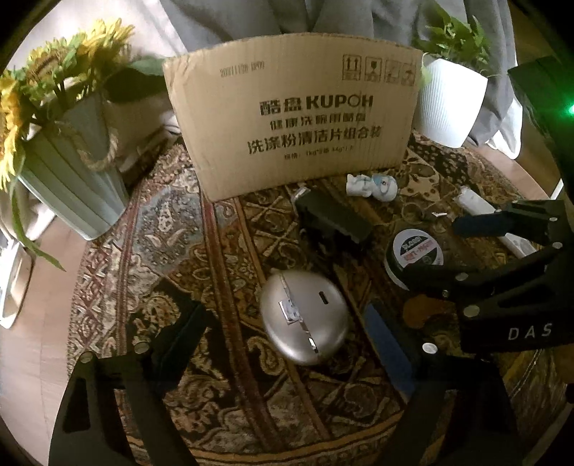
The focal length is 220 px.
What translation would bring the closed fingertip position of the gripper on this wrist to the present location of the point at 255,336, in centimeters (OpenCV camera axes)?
(-1.9, 2.7, 0.4)

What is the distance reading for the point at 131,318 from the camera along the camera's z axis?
0.144 metres

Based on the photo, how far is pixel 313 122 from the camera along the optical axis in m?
0.168

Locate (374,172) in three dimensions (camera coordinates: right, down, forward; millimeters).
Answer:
(103, -80, 229)

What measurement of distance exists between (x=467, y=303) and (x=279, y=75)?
179 mm

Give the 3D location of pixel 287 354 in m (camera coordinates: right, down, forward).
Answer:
(0.002, 0.060, 0.107)

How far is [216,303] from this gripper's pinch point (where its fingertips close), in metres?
0.055

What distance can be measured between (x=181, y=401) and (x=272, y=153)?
0.208 metres

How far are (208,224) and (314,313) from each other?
5.32 inches

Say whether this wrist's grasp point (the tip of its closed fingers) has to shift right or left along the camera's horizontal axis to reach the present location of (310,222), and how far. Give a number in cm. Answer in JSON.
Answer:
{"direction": "right", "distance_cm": 2.0}

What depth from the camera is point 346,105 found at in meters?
0.159

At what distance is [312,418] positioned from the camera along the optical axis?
9.8 cm

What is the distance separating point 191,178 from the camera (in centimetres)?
25.1

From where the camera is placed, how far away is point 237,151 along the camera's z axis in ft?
0.570

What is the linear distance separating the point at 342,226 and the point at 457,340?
0.408 ft

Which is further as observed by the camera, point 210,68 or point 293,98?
point 293,98

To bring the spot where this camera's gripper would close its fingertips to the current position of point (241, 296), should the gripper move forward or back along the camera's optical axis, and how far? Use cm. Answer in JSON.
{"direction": "forward", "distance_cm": 2.3}

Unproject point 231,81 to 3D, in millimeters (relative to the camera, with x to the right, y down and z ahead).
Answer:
(-38, -116, 124)

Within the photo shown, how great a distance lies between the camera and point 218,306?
149 millimetres

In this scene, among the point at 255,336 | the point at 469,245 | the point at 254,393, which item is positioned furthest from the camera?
the point at 469,245

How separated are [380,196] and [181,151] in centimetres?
29.3

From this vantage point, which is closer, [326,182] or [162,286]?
[162,286]

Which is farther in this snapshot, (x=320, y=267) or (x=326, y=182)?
(x=326, y=182)

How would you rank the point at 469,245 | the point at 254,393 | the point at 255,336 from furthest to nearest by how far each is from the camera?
1. the point at 469,245
2. the point at 255,336
3. the point at 254,393

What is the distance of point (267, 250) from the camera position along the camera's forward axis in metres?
0.177

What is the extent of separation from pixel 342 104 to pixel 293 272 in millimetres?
146

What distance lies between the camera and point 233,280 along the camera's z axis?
0.531 feet
